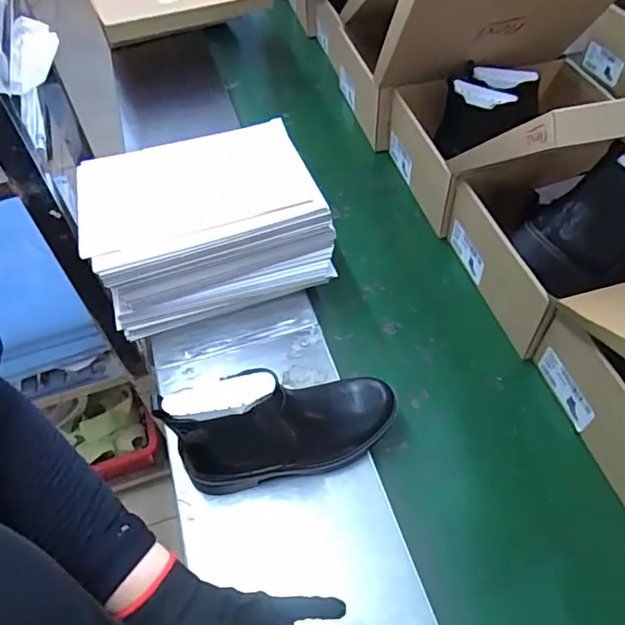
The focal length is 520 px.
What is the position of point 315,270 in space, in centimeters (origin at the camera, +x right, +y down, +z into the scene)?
(0.4, -6.0, 75.2)

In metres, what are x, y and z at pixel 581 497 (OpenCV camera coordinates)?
(0.337, 0.231, 0.652)

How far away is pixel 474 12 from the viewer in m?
0.757

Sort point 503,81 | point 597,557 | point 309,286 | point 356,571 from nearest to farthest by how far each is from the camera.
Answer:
1. point 356,571
2. point 597,557
3. point 309,286
4. point 503,81

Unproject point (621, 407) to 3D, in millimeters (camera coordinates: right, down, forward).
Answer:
(376, 115, 632)

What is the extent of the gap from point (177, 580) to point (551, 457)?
0.500 meters

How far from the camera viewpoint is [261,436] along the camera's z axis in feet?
1.782

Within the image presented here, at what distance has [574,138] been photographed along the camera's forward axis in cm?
54.1

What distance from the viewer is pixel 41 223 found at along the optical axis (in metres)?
0.685

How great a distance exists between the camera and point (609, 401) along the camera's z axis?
63.8cm

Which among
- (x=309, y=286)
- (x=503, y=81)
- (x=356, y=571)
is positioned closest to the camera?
(x=356, y=571)

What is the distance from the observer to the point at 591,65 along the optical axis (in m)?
1.074

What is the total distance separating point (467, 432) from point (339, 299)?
0.262m

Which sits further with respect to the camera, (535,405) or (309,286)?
(309,286)

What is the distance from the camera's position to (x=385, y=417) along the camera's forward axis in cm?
61.3

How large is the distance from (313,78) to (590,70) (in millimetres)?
607

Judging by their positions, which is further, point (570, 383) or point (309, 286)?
point (309, 286)

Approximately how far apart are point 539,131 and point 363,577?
0.504 metres

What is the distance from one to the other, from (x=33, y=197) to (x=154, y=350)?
0.810 feet

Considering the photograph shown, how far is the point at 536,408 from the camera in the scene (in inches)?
27.25

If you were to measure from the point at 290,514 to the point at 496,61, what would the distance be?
81.4 centimetres

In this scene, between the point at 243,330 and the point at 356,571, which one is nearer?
the point at 356,571

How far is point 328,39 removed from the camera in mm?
1249
